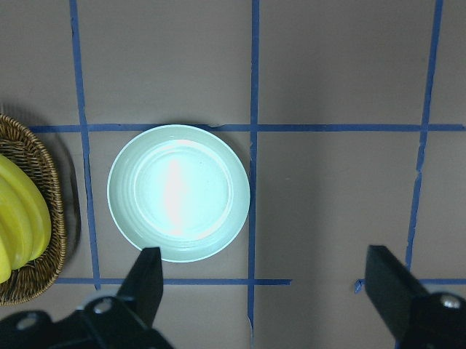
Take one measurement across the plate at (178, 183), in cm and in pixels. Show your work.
Real span ≈ 19.7 cm
Opposite edges: (113, 163), (244, 221)
Apparent span = √((244 − 113)² + (221 − 163)²) = 143 px
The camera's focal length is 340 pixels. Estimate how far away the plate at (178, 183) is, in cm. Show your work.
Distance = focal length × real span ÷ apparent span = 340 × 19.7 ÷ 143 = 46.8 cm
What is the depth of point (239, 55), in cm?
45.6
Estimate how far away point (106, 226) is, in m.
0.505
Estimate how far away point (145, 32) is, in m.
0.450
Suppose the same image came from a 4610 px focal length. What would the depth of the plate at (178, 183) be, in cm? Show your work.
Distance = focal length × real span ÷ apparent span = 4610 × 19.7 ÷ 143 = 635.1 cm
